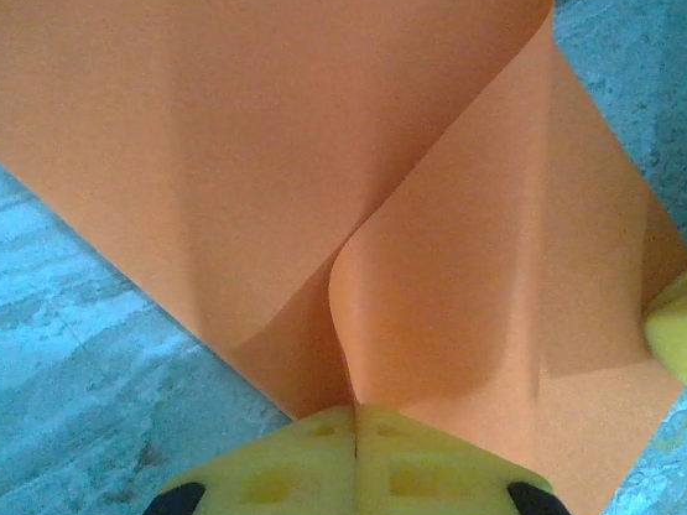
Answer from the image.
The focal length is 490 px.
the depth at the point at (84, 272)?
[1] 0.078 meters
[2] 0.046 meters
1
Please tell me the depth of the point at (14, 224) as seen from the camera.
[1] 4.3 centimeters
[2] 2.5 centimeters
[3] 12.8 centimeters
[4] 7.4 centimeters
4
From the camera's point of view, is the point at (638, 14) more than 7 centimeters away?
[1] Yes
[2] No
1
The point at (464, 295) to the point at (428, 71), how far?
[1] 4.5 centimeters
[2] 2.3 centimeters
1
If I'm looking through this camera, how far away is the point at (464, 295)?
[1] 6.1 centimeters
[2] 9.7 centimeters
2
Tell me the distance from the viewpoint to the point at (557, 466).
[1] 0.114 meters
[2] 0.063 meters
1
